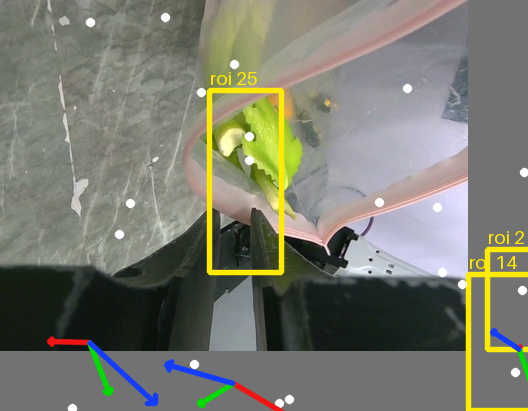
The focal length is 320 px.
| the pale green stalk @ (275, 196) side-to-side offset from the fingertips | right by 2 centimeters |
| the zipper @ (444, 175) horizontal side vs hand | right |
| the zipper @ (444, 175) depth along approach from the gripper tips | 2 centimeters |
